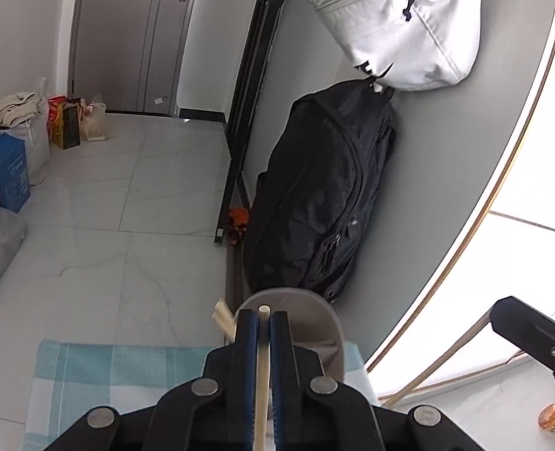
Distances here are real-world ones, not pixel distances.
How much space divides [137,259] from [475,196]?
104.2cm

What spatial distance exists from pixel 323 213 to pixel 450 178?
0.20 m

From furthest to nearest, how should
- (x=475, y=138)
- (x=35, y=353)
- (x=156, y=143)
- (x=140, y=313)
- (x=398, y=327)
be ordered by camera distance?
1. (x=156, y=143)
2. (x=140, y=313)
3. (x=35, y=353)
4. (x=398, y=327)
5. (x=475, y=138)

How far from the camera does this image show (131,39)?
6.329 ft

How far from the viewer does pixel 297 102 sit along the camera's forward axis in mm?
588

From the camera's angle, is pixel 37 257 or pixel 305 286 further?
pixel 37 257

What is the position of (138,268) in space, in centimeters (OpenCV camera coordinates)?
(-47.1, 14.5, 105.1)

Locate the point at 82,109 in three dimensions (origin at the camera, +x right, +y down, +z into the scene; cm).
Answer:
(-112.1, -68.8, 160.8)

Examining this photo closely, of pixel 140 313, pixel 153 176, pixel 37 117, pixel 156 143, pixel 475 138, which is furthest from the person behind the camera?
pixel 156 143

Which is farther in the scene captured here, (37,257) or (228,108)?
(228,108)

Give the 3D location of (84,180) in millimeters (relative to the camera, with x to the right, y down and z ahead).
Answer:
(-914, -224, 1383)

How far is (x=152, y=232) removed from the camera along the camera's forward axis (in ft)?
4.01

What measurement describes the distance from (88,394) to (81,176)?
4.573ft

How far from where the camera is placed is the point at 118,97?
2.17m

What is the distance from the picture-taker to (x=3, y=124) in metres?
0.94

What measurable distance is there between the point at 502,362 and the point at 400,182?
927mm

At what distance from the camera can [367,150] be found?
482 millimetres

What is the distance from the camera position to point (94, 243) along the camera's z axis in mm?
1083

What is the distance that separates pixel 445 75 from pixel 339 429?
1.469 feet

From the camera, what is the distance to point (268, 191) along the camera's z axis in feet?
2.21

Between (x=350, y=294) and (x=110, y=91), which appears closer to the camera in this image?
(x=350, y=294)

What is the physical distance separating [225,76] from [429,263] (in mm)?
2226

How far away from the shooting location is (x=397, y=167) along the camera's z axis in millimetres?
522
